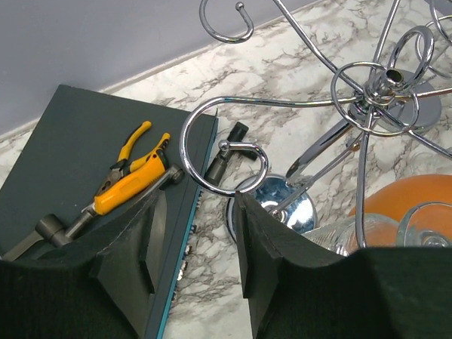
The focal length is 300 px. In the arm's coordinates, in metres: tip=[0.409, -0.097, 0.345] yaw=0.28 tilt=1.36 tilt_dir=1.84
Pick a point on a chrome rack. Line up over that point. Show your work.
Chrome rack: at (387, 89)
Going straight down, the gripper lands at: (202, 277)
Error right in the image ~ 0.109 m
Error up in the image ~ 0.064 m
Image right, in the arm's axes = (cos(yaw), sin(yaw)) = (cos(0.28), sin(0.28)) = (0.961, 0.276)
Image up, in the arm's axes = (-sin(yaw), cos(yaw)) = (-0.276, 0.961)
Move = error right * image right + error up * image up = 0.109 * (0.961, 0.276) + 0.064 * (-0.276, 0.961) = (0.087, 0.092) m
Goal = tip + move = (0.409, -0.097) + (0.087, 0.092) = (0.496, -0.005) m
Length of the move = sqrt(0.087**2 + 0.092**2) = 0.127 m
Lined up to begin with (within 0.02 m)? 0.127 >= 0.02, so no
